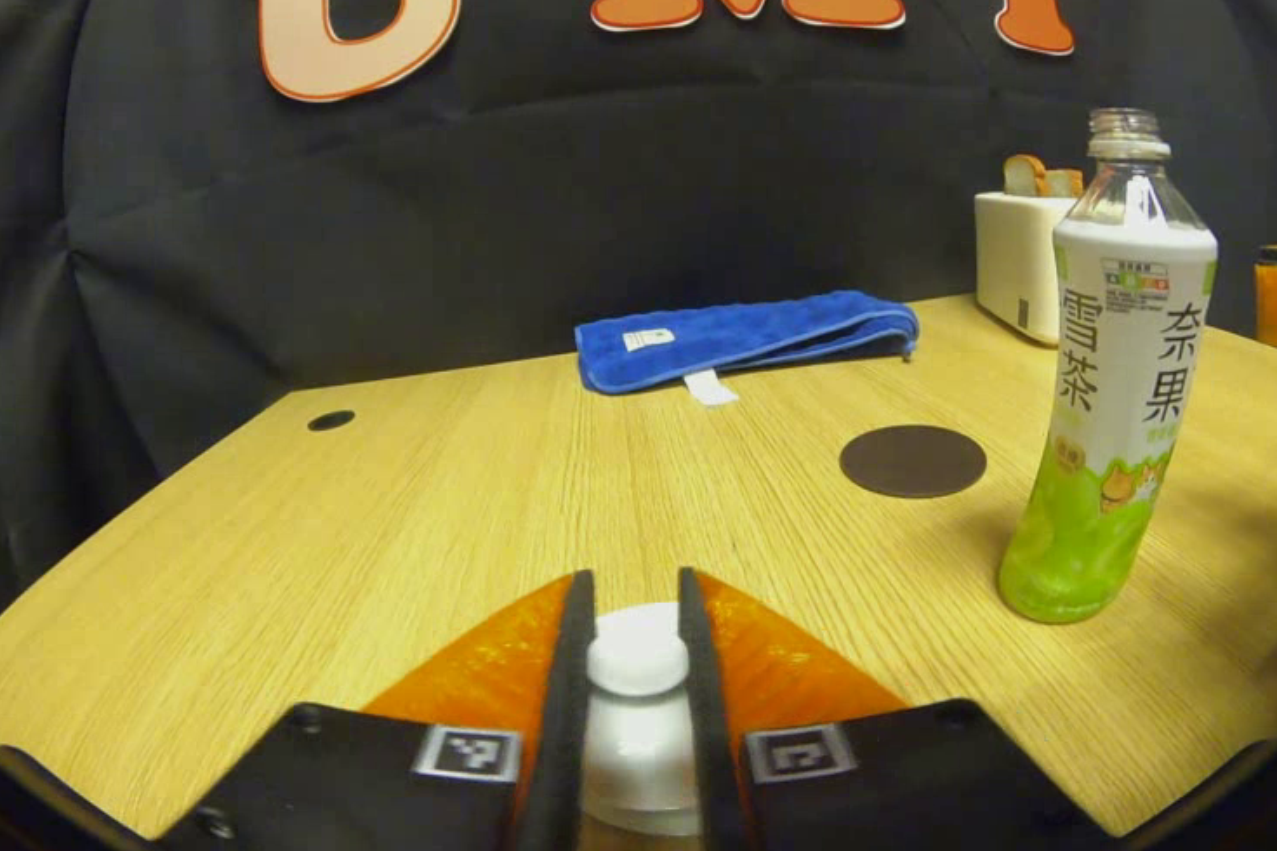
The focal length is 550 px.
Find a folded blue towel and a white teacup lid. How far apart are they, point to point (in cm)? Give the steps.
Folded blue towel: at (741, 336), depth ≈ 55.8 cm
White teacup lid: at (636, 738), depth ≈ 8.5 cm
Offset in the image plane ≈ 15.7 cm
Depth offset = 55.8 − 8.5 = 47.3 cm
Total distance = √(offset in the image plane² + depth offset²) = √(15.7² + 47.3²) = 49.8 cm
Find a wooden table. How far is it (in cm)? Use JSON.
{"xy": [419, 495], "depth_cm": 37.4}
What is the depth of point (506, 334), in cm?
65.6
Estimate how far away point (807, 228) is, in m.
0.591
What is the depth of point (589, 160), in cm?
56.6
